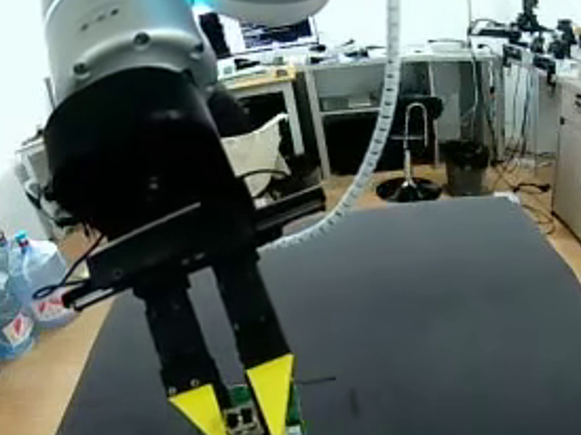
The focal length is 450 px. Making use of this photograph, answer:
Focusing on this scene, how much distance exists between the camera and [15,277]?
1.751m

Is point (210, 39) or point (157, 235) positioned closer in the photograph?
point (157, 235)

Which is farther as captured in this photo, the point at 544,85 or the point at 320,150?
the point at 320,150

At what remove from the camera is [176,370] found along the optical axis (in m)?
0.185

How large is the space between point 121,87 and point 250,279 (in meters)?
0.101

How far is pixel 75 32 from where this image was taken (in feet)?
0.687

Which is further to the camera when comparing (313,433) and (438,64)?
(438,64)

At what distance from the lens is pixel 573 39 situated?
1.733 meters

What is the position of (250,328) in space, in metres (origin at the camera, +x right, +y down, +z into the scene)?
(-0.017, 0.048, 0.189)

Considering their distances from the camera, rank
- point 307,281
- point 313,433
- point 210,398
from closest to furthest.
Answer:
point 210,398 < point 313,433 < point 307,281

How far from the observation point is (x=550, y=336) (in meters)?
0.446

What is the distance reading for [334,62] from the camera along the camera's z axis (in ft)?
7.926

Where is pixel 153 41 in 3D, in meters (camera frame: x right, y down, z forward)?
(-0.065, -0.092, 0.205)

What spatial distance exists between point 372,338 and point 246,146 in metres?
1.372

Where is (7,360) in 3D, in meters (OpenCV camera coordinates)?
(-1.356, 0.614, 1.734)

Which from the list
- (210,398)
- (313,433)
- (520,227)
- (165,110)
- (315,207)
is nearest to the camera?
(165,110)

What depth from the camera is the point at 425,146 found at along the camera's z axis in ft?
7.597

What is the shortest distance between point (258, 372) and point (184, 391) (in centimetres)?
3.5

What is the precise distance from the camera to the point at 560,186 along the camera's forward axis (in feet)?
6.509

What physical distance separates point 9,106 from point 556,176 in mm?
3276

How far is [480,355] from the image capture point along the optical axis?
44.2 cm

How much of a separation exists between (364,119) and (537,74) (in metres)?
1.118

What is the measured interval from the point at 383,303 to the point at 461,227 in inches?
8.79
